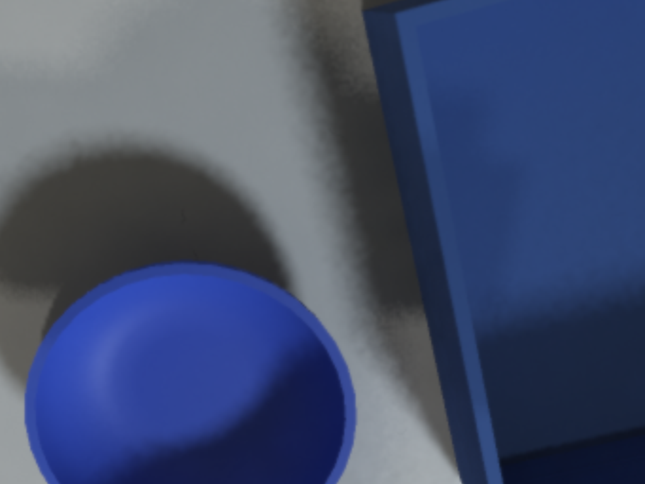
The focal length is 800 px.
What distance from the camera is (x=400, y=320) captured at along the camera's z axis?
0.793 ft

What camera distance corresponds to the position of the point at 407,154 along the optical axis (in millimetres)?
199

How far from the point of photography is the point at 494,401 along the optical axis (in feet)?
0.817

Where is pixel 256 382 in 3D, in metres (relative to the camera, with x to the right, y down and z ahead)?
(-0.020, 0.042, 0.239)

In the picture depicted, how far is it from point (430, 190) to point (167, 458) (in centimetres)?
12.2

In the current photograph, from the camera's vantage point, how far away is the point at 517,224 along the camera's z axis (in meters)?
0.233

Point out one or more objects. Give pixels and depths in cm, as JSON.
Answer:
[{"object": "tray", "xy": [627, 231], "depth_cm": 23.7}, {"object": "bowl", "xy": [190, 411], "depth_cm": 23.9}]

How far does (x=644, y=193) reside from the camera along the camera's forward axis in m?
0.234

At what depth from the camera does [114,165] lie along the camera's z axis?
0.220 metres

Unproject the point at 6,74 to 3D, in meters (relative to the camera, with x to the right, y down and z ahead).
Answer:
(-0.085, -0.045, 0.210)

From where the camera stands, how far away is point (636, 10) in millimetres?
220

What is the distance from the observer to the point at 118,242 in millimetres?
226
